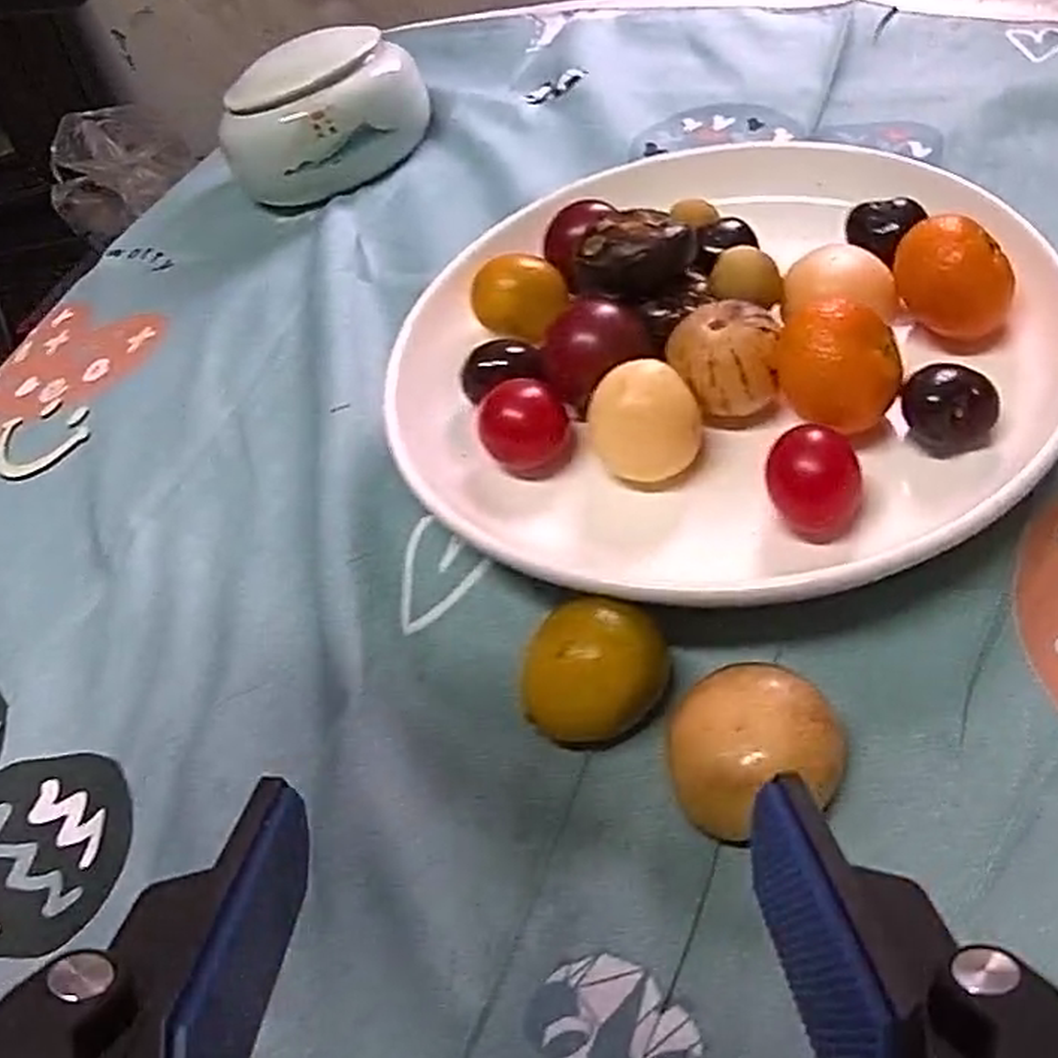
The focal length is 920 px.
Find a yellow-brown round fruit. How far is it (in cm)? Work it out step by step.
Location: (741, 729)
Opposite edges: (672, 780), (835, 713)
Apparent size = sqrt((835 - 672)^2 + (780 - 713)^2) = 176 px
Actual size: about 4.4 cm
Depth = focal length * actual size / apparent size = 920 * 4.4 / 176 = 23.0 cm
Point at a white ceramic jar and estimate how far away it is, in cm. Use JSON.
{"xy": [326, 108], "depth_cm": 48.5}
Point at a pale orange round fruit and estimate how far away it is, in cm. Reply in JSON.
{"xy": [842, 371], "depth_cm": 27.1}
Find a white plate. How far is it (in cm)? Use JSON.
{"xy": [700, 540], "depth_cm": 28.5}
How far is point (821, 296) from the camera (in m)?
0.306
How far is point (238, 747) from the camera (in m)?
0.289
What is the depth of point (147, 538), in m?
0.370
